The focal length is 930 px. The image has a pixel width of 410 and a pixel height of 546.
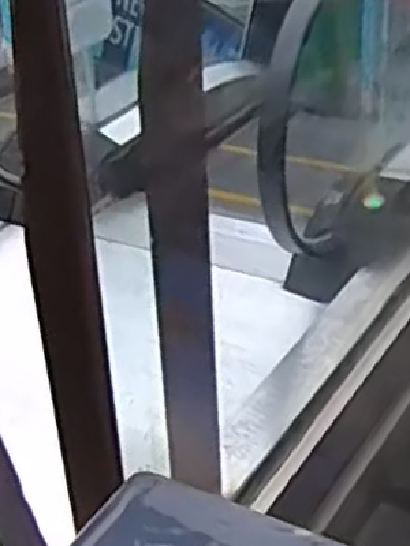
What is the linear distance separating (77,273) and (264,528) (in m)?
0.476

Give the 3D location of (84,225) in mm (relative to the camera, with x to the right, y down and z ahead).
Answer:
(-145, -56, 1109)

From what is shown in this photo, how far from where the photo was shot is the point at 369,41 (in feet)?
8.297

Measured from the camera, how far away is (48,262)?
107.4 cm

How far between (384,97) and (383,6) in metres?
0.251

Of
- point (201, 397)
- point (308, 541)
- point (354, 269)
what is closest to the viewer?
point (308, 541)

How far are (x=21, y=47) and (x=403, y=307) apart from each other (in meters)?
1.613

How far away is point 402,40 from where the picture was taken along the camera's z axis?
8.408 feet

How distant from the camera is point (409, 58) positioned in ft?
8.591

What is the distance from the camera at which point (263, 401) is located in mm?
2127

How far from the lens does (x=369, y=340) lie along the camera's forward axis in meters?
2.232

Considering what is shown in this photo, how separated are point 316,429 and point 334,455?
0.108m

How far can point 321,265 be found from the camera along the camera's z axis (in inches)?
102.30

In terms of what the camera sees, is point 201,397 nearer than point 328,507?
Yes

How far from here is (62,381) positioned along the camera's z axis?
1115mm

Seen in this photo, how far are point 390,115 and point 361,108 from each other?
14.7cm

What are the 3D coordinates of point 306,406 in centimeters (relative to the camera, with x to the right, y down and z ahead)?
(23.1, 30.6, 213.1)

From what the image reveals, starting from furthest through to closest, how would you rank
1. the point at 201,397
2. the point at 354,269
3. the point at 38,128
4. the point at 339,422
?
1. the point at 354,269
2. the point at 339,422
3. the point at 201,397
4. the point at 38,128

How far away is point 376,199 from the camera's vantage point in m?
2.652

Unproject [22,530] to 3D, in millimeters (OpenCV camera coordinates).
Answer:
(-73, 103, 359)

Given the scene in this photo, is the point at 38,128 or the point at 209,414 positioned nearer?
the point at 38,128

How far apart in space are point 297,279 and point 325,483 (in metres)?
0.699

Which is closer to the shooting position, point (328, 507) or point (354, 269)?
point (328, 507)
